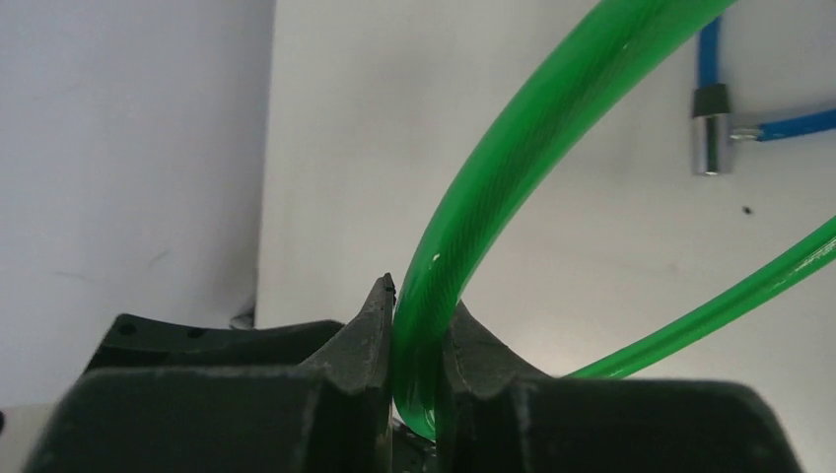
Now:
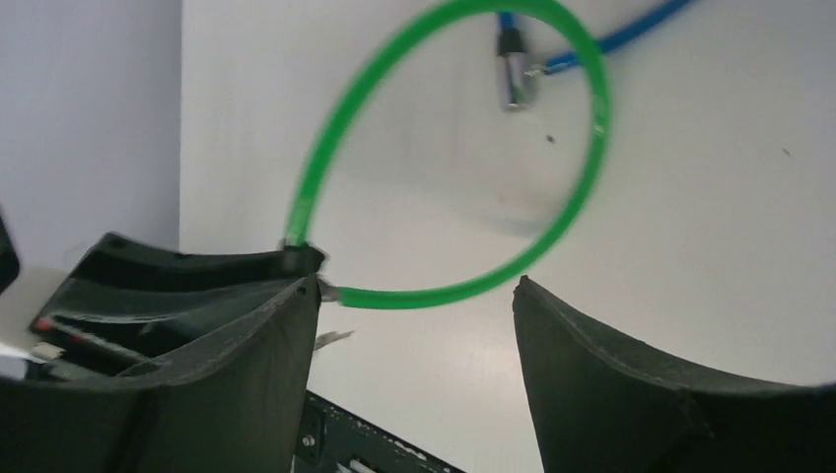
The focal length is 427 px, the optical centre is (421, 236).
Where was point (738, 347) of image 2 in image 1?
out of view
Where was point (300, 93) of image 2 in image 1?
[420, 119]
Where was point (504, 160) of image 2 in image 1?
[682, 226]
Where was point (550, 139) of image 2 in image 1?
[747, 211]
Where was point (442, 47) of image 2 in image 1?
hidden
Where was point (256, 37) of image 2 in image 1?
[368, 52]
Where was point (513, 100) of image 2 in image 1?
[712, 166]
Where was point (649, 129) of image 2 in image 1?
out of view
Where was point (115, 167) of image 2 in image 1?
[201, 176]
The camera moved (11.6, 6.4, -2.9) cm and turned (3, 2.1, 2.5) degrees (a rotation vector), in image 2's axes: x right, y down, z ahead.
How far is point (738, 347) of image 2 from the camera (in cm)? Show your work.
In image 1: out of view, so can't triangulate
Depth ≈ 27.2 cm
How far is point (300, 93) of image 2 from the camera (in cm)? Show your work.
In image 1: (420, 119)
Lens distortion: small
With the camera's turn undone = (420, 119) rotated by (-3, -2.1, -2.5) degrees = (400, 143)
Shift in x = 400 - 300 = 100 px
Pixels from centre = 400 - 421 = -21 px
Depth = (focal length · move right - pixels from centre · move ahead) / shift = (427 · 11.6 - (-21) · (-2.9)) / 100 = (4953.2 - 60.9) / 100 = 4892.3 / 100 = 48.9 cm
